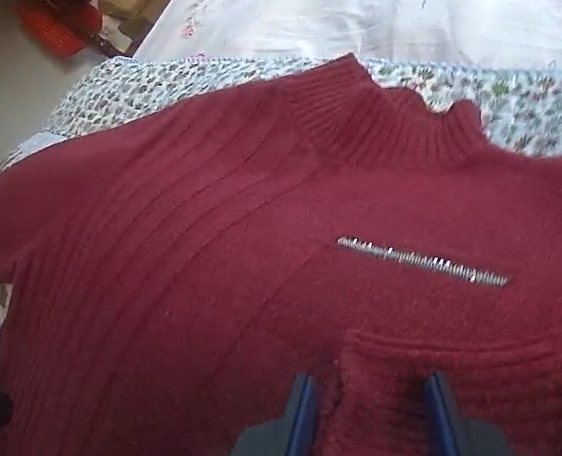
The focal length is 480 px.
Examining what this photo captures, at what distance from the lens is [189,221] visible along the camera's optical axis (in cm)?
26.1

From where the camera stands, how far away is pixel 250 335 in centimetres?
18.3

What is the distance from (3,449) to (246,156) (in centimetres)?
26.1

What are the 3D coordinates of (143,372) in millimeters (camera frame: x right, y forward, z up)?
(-64, 202, -63)

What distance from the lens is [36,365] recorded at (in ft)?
0.92

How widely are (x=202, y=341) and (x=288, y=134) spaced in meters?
0.17

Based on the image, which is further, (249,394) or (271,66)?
(271,66)

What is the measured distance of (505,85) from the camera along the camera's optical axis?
304mm

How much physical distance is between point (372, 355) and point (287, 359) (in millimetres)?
37

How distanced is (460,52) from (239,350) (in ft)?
1.40

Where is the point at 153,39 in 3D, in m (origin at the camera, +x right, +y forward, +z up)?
(-0.329, 1.085, 0.466)

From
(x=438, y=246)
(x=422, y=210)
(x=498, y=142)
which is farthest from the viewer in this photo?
(x=498, y=142)

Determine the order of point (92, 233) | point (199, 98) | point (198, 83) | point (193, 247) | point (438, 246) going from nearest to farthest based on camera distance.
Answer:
point (438, 246), point (193, 247), point (92, 233), point (199, 98), point (198, 83)

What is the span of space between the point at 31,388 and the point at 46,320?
0.180 ft

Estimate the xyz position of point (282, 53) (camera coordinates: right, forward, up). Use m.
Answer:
(-0.005, 0.712, 0.273)

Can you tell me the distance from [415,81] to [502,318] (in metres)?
0.26

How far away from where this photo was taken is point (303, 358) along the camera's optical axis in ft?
0.54

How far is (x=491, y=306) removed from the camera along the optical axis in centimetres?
14.4

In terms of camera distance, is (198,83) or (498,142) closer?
(498,142)

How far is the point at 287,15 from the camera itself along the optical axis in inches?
30.08

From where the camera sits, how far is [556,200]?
0.18m

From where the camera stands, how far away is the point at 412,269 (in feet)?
0.57

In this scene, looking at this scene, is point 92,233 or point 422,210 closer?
point 422,210
